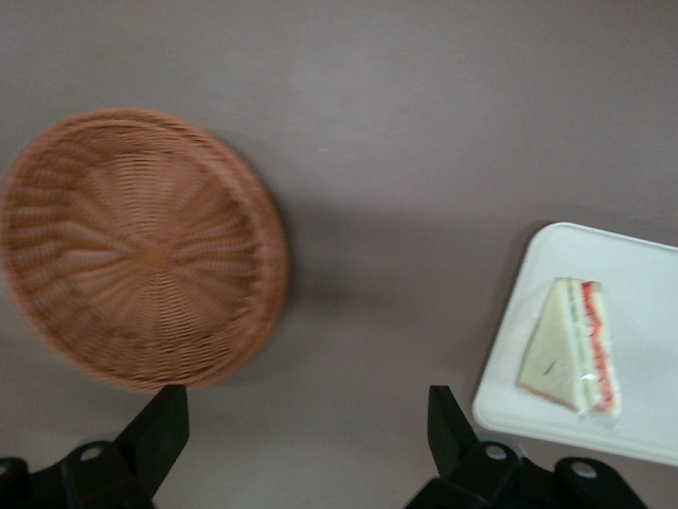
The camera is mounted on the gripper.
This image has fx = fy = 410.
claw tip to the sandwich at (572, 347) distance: 14 inches
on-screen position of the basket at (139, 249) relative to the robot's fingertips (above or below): above
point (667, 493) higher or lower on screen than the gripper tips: lower
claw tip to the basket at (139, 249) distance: 14 inches
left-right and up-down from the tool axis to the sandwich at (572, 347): 10 inches to the right / 3 inches down
